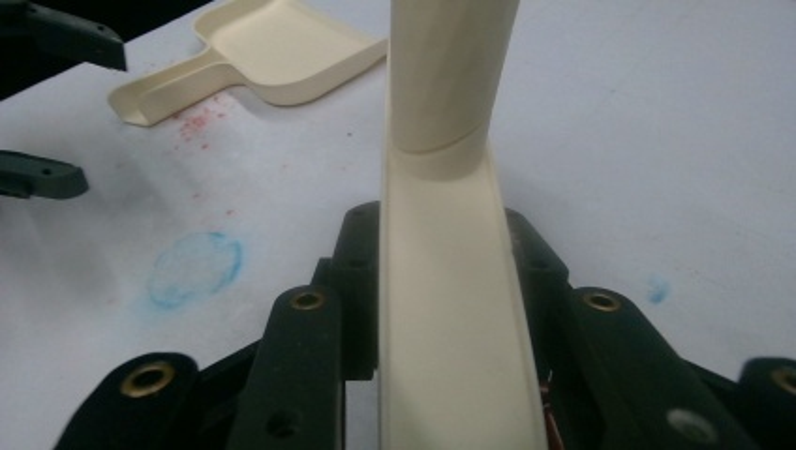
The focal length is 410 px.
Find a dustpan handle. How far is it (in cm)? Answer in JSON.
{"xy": [169, 89], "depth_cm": 28.2}
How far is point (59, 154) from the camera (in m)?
0.284
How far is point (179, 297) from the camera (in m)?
0.194
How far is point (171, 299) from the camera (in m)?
0.194
